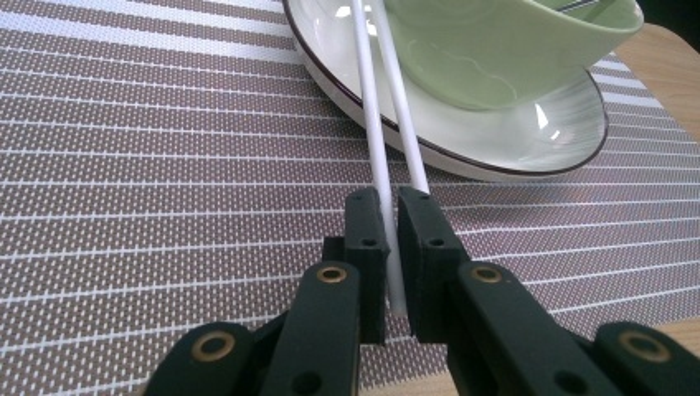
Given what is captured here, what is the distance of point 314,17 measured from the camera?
184mm

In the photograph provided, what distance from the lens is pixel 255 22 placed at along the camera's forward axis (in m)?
0.19

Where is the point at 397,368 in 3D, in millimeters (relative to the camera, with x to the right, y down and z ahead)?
(15, 56, 116)

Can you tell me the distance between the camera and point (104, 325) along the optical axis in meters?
0.10

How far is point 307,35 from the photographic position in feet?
0.57

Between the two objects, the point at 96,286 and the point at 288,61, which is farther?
the point at 288,61

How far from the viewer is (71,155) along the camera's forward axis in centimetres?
12.3

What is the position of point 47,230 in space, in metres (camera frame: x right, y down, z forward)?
(-0.093, 0.010, 0.108)

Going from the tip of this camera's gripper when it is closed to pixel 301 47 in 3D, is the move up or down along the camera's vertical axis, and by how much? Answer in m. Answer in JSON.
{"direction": "up", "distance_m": 0.068}

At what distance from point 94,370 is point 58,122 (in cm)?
8.9

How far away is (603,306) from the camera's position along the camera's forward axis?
156mm

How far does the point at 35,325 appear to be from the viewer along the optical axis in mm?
95

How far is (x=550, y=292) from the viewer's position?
15.2cm

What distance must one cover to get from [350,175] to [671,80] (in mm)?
359

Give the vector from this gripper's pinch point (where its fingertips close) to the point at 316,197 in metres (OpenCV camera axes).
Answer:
(-0.023, -0.008, 0.030)

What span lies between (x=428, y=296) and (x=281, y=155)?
3.69 inches

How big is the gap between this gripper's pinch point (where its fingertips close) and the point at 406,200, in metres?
0.02

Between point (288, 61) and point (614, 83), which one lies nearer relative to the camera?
point (288, 61)

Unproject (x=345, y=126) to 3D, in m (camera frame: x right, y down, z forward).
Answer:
(-0.002, -0.034, 0.171)

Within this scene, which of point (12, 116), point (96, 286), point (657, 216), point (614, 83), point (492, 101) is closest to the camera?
point (96, 286)

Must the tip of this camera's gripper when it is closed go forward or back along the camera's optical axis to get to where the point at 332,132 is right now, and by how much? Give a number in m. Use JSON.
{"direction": "forward", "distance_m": 0.052}

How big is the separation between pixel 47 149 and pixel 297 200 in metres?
0.09

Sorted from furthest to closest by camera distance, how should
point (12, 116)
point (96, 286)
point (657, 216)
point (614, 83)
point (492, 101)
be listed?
1. point (614, 83)
2. point (657, 216)
3. point (492, 101)
4. point (12, 116)
5. point (96, 286)

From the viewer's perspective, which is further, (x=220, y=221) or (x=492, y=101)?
(x=492, y=101)

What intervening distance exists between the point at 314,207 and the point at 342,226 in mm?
13

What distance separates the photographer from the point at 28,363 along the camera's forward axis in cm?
9.1

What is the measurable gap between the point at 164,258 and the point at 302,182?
0.188 ft
